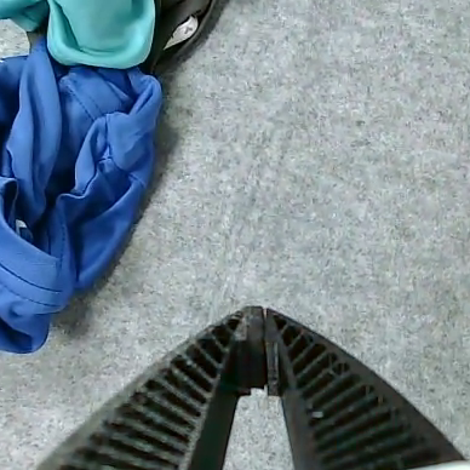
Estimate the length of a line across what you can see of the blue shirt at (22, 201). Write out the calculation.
Real size ~ 15.9 cm
Edges: (3, 349), (43, 41)
Apparent size = sqrt((43 - 3)**2 + (349 - 41)**2) = 311 px
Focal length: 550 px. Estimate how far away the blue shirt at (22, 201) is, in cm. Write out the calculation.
Distance = focal length * real size / apparent size = 550 * 15.9 / 311 = 28.1 cm
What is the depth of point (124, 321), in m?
0.317
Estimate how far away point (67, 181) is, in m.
0.297
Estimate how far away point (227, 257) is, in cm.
31.9
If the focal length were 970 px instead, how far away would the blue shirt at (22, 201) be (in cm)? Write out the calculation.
Distance = focal length * real size / apparent size = 970 * 15.9 / 311 = 49.6 cm
